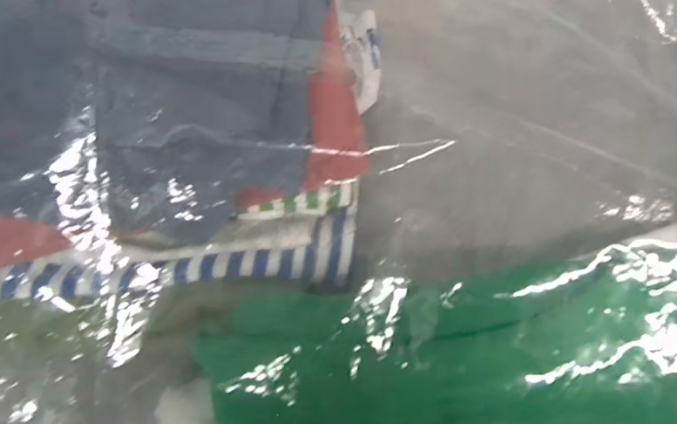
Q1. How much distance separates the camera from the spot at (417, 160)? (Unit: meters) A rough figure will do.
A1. 0.30

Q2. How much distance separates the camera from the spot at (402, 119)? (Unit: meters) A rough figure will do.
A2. 0.31

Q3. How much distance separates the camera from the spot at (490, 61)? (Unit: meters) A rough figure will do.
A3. 0.33

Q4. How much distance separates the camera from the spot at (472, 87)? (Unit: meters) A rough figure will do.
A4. 0.32

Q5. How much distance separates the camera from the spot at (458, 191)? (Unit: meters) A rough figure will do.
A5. 0.29

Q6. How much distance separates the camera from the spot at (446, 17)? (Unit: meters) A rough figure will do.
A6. 0.35

